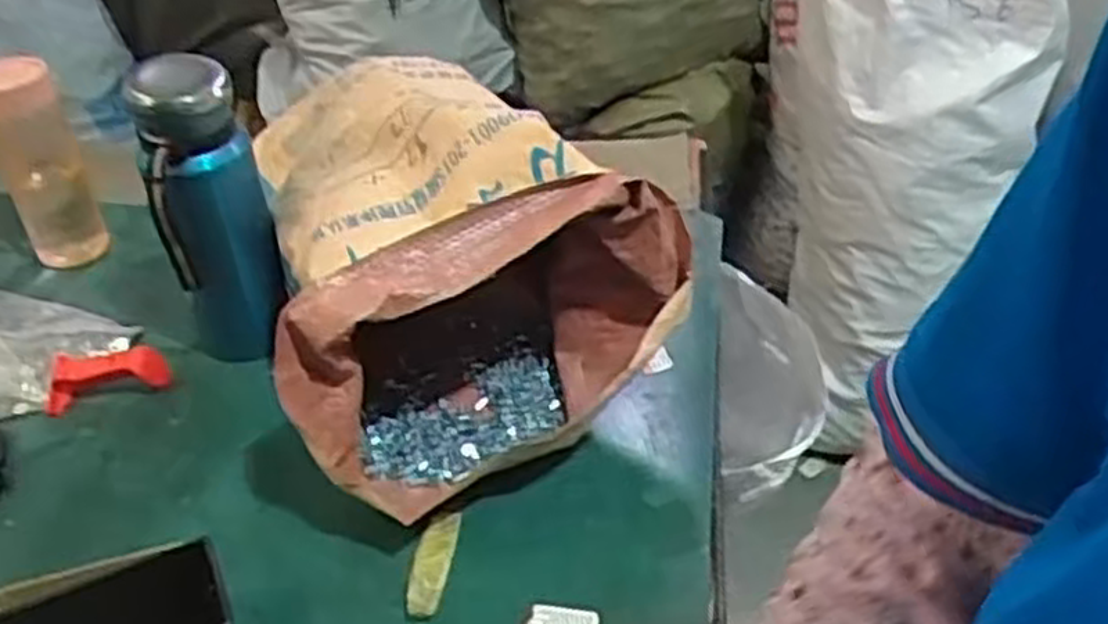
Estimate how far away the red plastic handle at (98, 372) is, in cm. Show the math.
Edge pixels: (45, 405), (172, 371)
True size ≈ 9.4 cm
Size in pixels = √((172 − 45)² + (405 − 371)²) = 131 px
Focal length ≈ 1040 px
Depth = focal length × true size / size in pixels = 1040 × 9.4 / 131 = 74.6 cm
